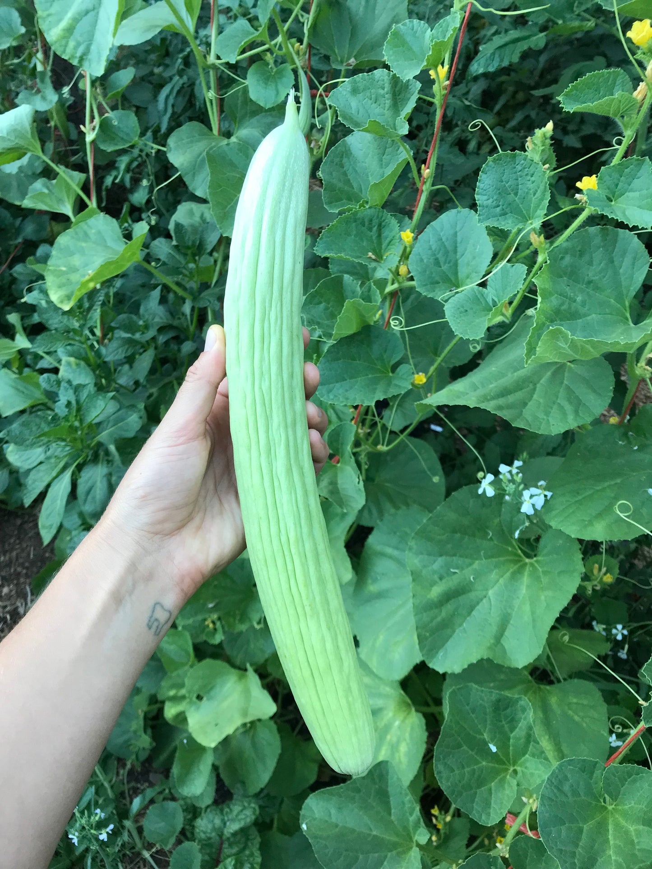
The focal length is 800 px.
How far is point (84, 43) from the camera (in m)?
0.48
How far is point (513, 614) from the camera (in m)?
0.55
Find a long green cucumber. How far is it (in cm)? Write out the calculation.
Pixel: (287, 453)
Edges: (292, 94), (334, 766)
Size in pixels = sqrt((334 - 292)^2 + (766 - 94)^2) = 673 px
Actual size ≈ 39.0 cm
Depth = focal length * actual size / size in pixels = 800 * 39.0 / 673 = 46.4 cm
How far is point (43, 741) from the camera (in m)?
0.52
